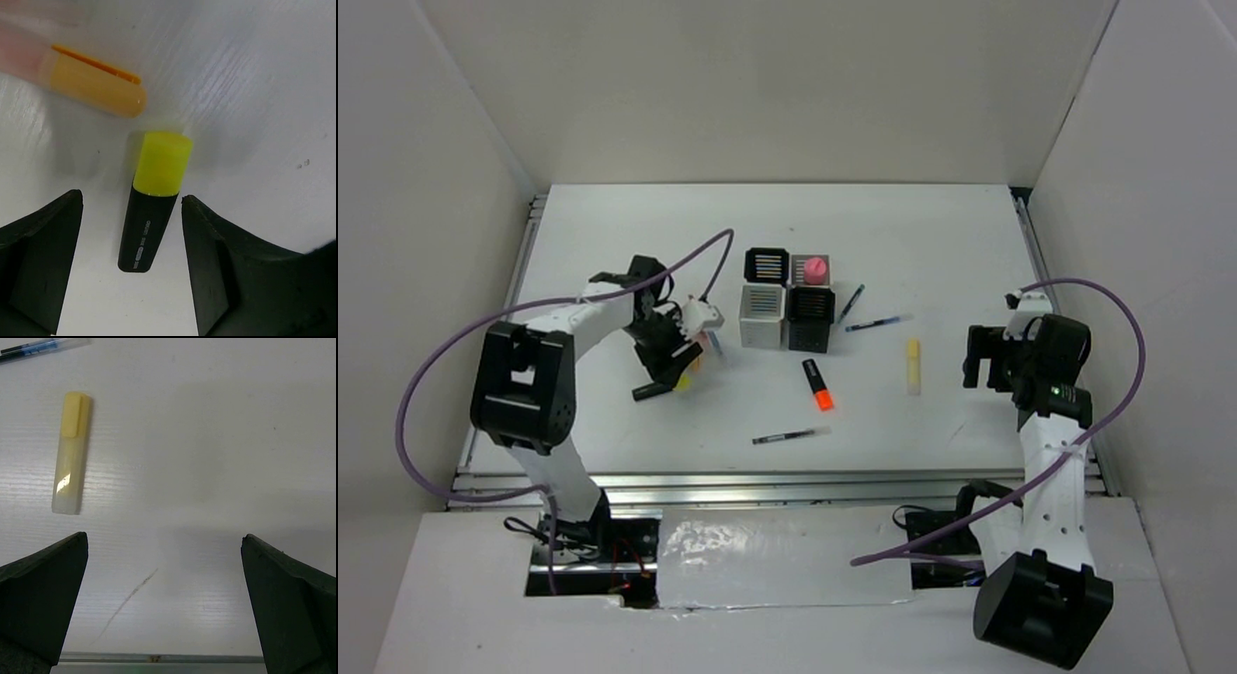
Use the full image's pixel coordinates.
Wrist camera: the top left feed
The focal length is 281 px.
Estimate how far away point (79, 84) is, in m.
0.12
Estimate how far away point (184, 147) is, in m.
0.14
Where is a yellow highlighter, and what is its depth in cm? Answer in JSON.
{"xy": [152, 207], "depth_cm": 15.9}
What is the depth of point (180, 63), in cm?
13.4
